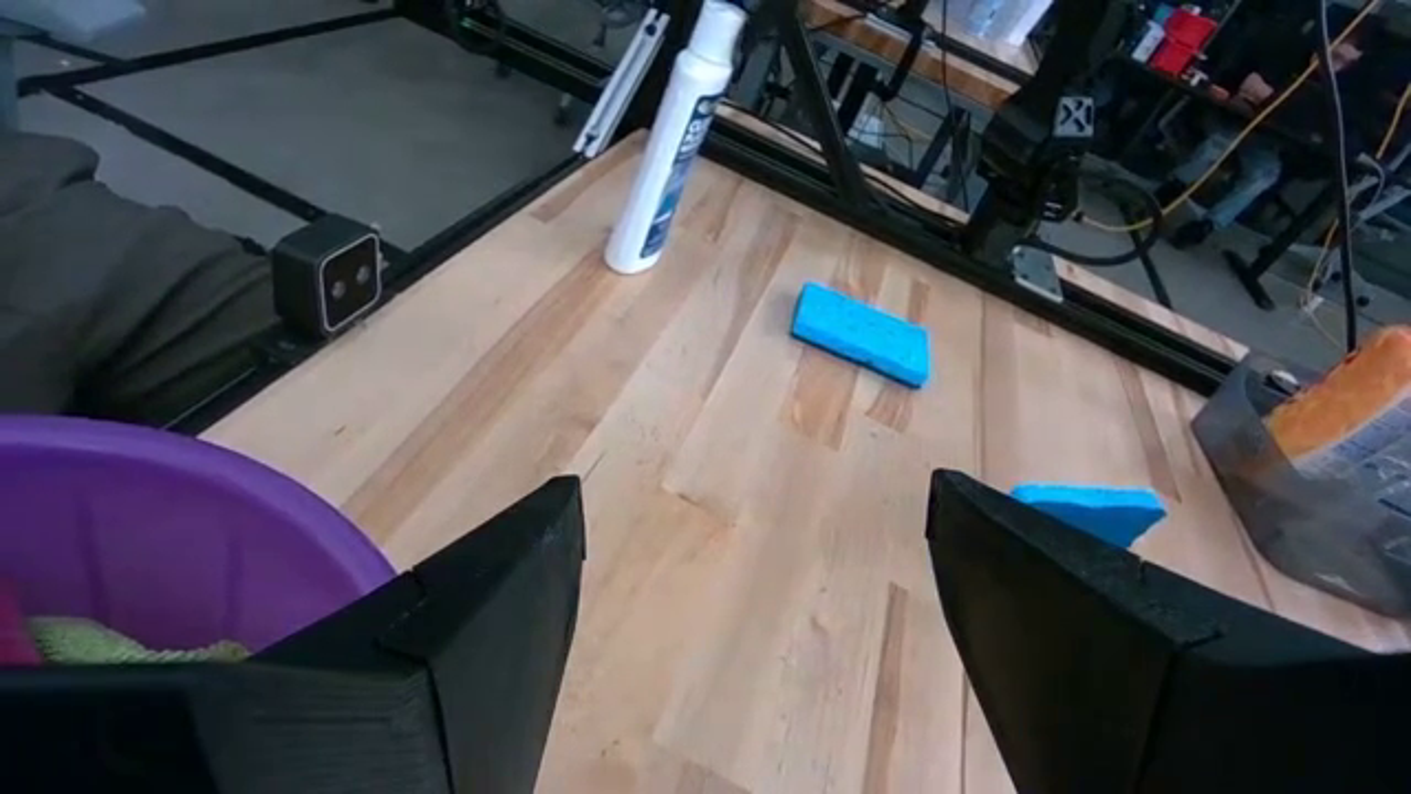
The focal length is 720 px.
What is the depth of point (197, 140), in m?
1.888
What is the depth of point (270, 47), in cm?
237.9
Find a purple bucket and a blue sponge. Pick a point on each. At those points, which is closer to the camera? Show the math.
Purple bucket: at (168, 541), depth ≈ 15.9 cm
Blue sponge: at (841, 323), depth ≈ 52.7 cm
Compare the depths: 15.9 < 52.7
Closer to the camera: purple bucket
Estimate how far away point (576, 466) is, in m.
0.365
